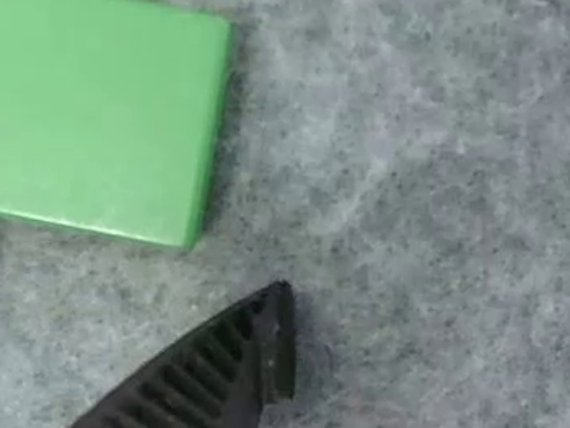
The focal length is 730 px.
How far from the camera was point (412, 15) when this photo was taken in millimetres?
118

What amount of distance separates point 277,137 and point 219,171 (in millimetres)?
11

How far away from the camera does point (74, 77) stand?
0.359 feet

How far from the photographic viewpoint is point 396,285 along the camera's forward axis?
4.94 inches

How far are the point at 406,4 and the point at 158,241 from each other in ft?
0.179

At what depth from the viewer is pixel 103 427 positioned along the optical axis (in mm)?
90

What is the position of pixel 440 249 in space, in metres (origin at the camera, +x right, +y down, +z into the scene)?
(0.027, 0.006, 0.125)

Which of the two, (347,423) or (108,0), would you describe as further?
(347,423)

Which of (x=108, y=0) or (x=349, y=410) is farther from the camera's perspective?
(x=349, y=410)

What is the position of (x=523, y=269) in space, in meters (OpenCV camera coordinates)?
(0.042, 0.010, 0.126)

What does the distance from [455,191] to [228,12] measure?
0.048 meters

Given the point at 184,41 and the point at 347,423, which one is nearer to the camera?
the point at 184,41

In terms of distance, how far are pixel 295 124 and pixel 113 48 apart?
3.0 cm

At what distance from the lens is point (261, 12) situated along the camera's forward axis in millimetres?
117

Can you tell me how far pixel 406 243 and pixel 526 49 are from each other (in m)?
0.038

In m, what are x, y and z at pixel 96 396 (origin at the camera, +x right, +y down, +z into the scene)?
(-0.031, 0.030, 0.127)

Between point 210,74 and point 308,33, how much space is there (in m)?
0.019

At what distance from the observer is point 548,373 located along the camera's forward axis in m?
0.130

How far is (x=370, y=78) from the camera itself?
4.70 inches

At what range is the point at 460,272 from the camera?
0.126 meters

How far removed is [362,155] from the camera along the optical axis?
12.1 cm
